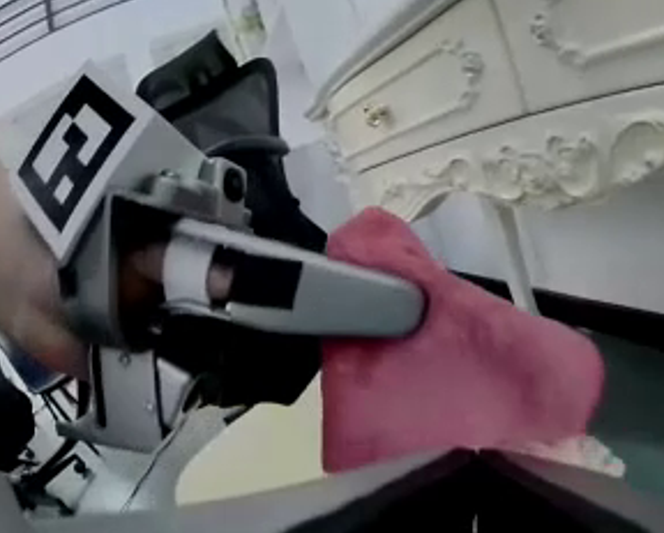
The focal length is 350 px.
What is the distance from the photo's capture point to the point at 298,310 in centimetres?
14.0

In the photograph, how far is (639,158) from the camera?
0.169m

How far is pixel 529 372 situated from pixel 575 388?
0.023 m

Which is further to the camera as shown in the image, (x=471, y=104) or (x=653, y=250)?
(x=653, y=250)

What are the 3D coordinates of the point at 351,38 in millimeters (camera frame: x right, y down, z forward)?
(19, -844, 1213)

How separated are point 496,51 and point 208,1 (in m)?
3.737

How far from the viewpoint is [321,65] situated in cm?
120.8

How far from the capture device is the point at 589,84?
188 mm

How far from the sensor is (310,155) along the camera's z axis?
1235 millimetres

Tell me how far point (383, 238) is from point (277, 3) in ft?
4.760

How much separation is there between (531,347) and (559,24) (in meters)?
0.235

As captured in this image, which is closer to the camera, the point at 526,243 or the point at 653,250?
the point at 653,250

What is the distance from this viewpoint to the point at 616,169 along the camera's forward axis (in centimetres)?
19.0

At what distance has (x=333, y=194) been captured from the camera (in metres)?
1.273

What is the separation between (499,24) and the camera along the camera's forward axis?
0.783 feet

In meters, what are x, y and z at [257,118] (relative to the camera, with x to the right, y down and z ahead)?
(-0.227, -0.408, 1.003)

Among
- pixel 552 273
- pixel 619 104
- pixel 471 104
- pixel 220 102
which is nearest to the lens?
pixel 619 104

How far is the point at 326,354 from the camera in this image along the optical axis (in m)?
0.159

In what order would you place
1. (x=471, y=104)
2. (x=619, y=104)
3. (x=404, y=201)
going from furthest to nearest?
(x=404, y=201) > (x=471, y=104) > (x=619, y=104)

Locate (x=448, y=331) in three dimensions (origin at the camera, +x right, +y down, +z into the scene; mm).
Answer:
(50, 29, 148)

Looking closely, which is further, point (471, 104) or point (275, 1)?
point (275, 1)

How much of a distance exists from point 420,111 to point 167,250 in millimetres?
329

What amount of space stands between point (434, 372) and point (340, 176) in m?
0.601
